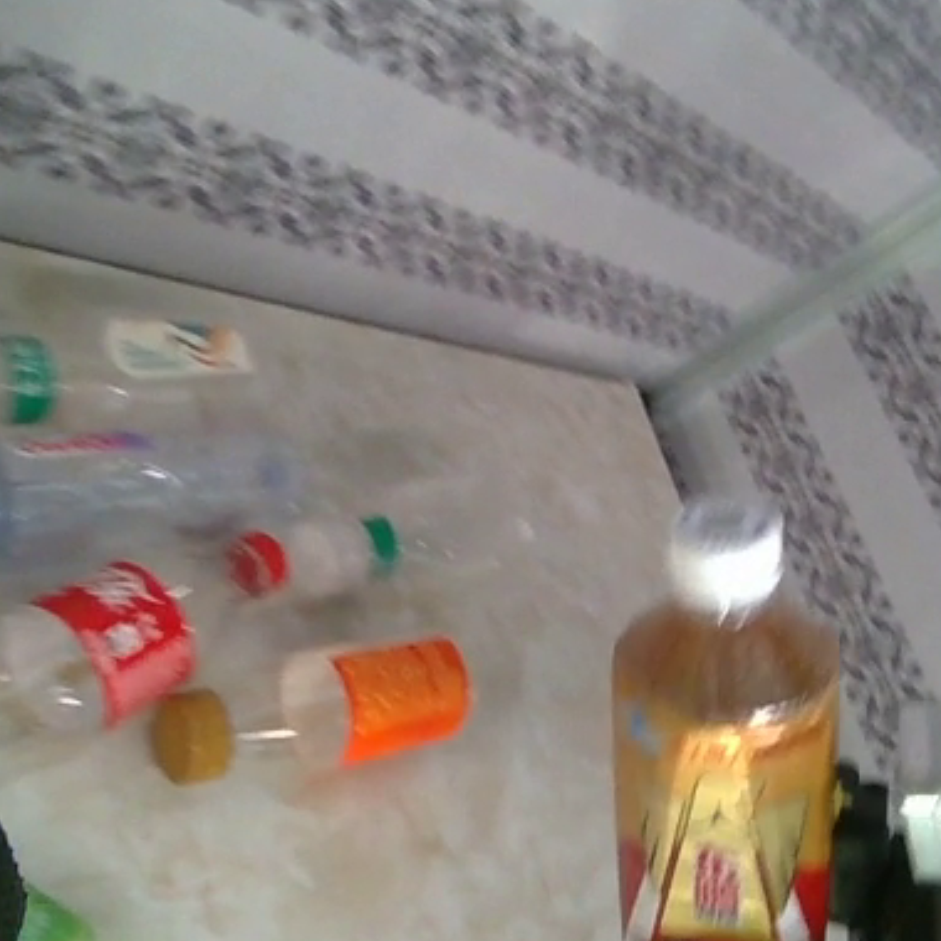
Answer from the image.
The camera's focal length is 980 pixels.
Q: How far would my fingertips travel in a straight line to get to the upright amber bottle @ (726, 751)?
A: 0.184 m
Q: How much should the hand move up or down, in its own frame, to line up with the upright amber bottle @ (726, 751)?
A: 0.102 m down
